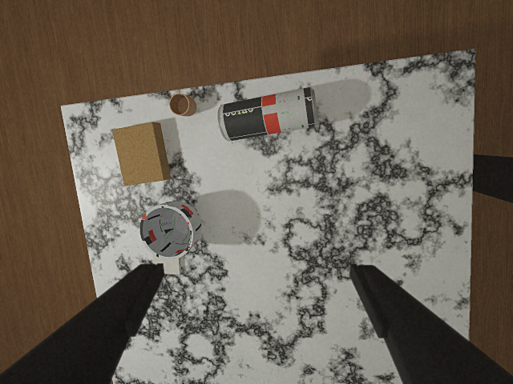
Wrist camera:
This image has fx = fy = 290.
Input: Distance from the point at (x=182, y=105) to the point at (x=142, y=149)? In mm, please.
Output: 93
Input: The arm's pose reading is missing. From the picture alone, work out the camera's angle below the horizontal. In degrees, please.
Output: 76
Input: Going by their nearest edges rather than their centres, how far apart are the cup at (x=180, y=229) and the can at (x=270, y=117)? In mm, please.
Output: 116
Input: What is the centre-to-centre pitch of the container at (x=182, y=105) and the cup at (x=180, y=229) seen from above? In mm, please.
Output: 185
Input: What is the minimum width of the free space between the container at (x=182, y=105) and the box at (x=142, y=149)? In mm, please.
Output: 38
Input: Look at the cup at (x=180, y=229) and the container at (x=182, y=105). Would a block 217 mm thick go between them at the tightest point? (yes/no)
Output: No
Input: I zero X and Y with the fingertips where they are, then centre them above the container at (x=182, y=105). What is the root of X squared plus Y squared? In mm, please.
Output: 201
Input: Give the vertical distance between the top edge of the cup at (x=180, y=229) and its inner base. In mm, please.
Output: 67
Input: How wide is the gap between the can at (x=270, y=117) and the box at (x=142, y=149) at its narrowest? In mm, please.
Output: 110
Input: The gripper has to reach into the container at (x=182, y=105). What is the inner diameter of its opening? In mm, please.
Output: 29
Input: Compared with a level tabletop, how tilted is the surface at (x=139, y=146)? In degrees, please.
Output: 0
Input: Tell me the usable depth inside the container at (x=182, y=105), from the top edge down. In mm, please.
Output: 25
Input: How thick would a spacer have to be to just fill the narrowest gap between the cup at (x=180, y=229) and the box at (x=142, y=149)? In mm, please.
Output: 36
